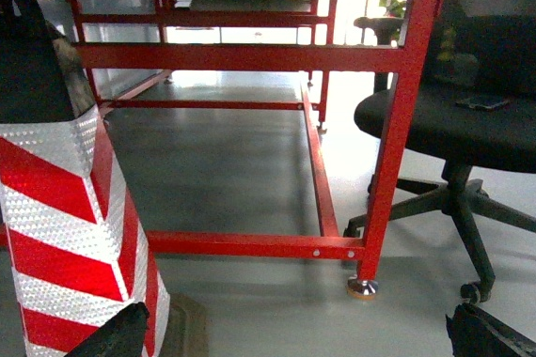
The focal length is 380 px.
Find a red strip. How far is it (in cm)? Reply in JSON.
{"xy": [23, 173], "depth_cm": 47.8}
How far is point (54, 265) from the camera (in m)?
0.533
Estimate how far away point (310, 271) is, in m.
1.036
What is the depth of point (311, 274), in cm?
102.0
